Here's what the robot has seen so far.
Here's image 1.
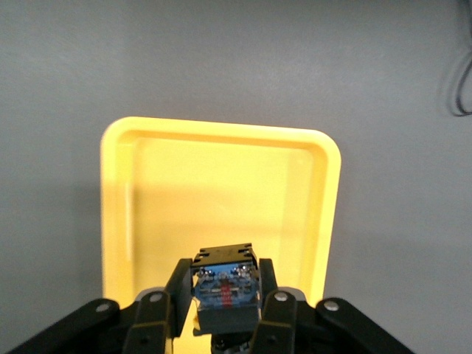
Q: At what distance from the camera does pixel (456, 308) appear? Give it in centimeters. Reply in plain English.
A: 37.3cm, roughly.
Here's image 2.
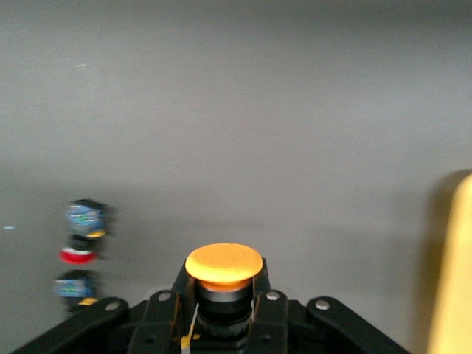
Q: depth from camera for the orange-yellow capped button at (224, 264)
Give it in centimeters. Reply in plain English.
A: Looks like 14.1cm.
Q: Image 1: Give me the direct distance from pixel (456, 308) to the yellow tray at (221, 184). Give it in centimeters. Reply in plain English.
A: Best guess: 35.0cm.
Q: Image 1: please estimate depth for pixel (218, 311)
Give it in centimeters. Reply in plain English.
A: About 14.7cm.
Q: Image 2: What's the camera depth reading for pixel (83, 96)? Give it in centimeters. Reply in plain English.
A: Looks like 35.4cm.
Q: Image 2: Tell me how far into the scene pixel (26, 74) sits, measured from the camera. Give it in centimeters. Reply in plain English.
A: 35.6cm.
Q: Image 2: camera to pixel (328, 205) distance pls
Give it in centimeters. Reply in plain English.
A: The camera is 34.8cm from pixel (328, 205).
